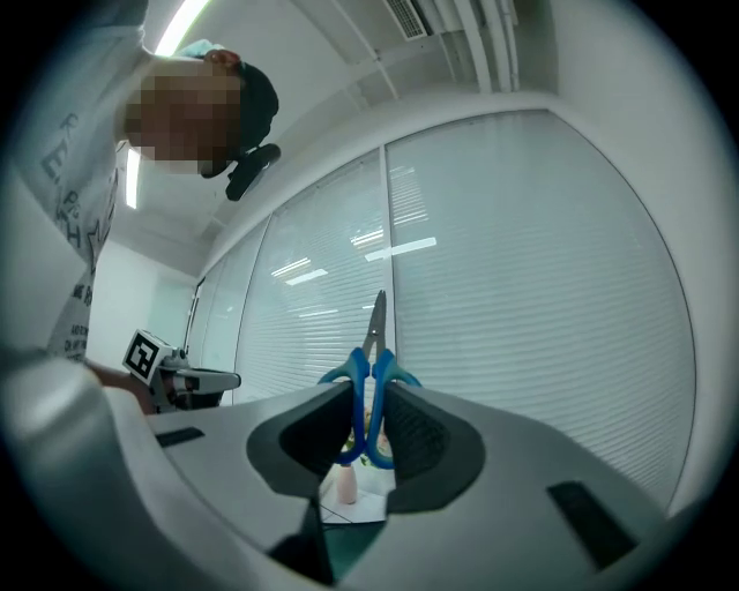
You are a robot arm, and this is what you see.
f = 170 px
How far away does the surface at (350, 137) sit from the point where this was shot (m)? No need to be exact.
Somewhere near 1.13 m.

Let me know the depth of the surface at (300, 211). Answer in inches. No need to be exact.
Roughly 43 in.

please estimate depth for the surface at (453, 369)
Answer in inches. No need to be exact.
Roughly 17 in from the viewpoint.

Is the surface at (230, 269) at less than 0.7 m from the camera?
No.

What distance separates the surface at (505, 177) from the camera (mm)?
Approximately 484 mm.

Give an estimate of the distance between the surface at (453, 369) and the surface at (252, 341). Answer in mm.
Roughly 1033 mm.

